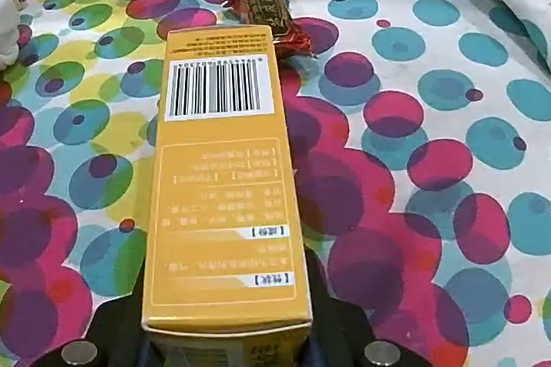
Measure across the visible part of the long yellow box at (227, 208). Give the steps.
True size ≈ 2.9 cm
Edge pixels: (151, 208), (297, 208)
Size in pixels = 297 − 151 = 146 px
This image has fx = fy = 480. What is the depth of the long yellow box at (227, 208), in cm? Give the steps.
Distance = focal length × true size / size in pixels = 480 × 2.9 / 146 = 9.5 cm
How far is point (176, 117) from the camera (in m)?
0.11
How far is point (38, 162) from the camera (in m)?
0.18
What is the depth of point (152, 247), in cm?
9.0
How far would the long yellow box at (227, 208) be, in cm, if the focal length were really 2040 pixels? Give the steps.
Distance = focal length × true size / size in pixels = 2040 × 2.9 / 146 = 40.5 cm
